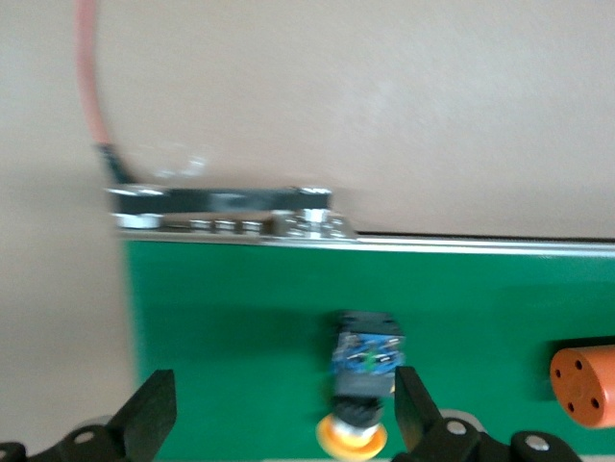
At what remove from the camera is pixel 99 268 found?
275 mm

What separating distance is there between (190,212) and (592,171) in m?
0.292

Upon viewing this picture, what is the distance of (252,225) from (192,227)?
3.4 cm

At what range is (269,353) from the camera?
0.740ft

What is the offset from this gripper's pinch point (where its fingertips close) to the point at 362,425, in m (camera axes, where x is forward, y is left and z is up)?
(0.043, -0.040, -0.045)

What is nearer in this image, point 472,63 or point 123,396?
point 472,63

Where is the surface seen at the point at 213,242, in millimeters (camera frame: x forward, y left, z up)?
(206, 53, -4)

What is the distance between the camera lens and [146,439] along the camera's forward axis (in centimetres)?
12.3

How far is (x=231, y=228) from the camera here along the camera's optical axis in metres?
0.213

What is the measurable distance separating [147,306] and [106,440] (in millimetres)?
121

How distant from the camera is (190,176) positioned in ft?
0.859

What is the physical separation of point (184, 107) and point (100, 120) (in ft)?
0.188

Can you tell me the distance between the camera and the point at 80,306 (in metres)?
0.282

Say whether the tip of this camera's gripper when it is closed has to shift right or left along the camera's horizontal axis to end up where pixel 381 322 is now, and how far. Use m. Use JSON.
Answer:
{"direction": "right", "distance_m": 0.052}

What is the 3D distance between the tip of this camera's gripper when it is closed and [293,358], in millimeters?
64

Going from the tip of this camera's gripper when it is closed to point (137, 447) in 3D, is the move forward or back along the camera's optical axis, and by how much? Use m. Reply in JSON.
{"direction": "back", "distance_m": 0.048}

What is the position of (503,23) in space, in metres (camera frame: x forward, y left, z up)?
(0.249, -0.130, 0.142)

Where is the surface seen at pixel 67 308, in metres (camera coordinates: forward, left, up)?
(0.282, 0.186, -0.056)

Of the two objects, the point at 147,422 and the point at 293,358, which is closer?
the point at 147,422

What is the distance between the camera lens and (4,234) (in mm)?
264

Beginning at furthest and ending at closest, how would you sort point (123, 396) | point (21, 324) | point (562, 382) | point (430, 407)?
1. point (123, 396)
2. point (21, 324)
3. point (562, 382)
4. point (430, 407)

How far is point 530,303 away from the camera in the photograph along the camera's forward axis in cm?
22.8

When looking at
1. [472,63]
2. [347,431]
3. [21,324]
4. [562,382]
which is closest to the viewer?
[347,431]

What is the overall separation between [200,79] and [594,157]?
0.957ft

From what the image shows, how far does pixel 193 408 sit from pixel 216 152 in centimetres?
16.9

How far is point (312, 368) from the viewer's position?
229mm
